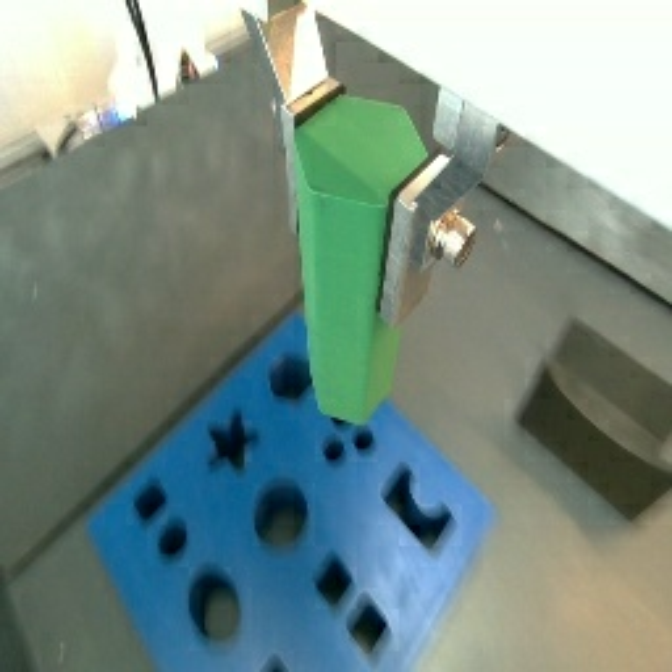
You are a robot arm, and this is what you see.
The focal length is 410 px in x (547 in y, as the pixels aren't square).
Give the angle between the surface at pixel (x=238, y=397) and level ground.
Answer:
1°.
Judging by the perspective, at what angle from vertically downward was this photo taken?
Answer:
40°.
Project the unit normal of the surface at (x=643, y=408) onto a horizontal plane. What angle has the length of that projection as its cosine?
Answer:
53°.
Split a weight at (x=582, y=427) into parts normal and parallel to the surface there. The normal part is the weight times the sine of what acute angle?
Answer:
1°.
